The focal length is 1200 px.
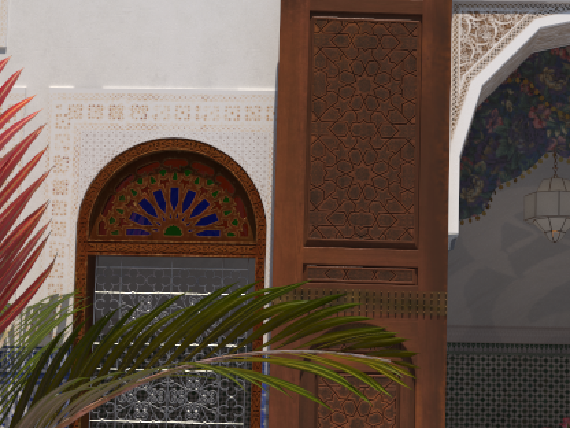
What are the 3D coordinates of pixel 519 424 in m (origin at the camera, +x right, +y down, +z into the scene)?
(1.22, 1.09, 6.10)

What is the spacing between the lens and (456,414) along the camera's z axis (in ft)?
20.1

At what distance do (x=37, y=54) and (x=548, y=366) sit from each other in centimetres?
321

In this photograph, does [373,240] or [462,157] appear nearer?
[373,240]

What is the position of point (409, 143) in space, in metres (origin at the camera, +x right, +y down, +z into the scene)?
(0.41, -0.23, 3.99)

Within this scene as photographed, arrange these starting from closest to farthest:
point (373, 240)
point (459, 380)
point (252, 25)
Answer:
1. point (373, 240)
2. point (252, 25)
3. point (459, 380)

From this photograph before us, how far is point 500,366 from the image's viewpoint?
6168mm

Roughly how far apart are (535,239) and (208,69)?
2.69 m

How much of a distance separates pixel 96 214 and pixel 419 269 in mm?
1120

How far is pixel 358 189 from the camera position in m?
3.96

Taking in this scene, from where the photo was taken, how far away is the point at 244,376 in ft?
9.59

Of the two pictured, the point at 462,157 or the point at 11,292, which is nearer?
the point at 11,292

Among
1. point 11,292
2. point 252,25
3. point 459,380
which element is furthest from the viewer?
point 459,380

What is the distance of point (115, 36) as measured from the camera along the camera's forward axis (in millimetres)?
4231

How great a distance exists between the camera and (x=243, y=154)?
411 centimetres

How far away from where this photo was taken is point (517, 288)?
6233mm

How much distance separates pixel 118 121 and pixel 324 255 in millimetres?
861

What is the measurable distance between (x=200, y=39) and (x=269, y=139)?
0.43 metres

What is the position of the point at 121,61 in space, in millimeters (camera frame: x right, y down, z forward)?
(-558, -517, 4213)

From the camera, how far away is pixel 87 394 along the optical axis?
9.64 feet

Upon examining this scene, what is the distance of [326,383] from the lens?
152 inches

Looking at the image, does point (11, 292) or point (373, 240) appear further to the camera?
point (373, 240)

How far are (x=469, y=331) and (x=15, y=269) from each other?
3489 millimetres
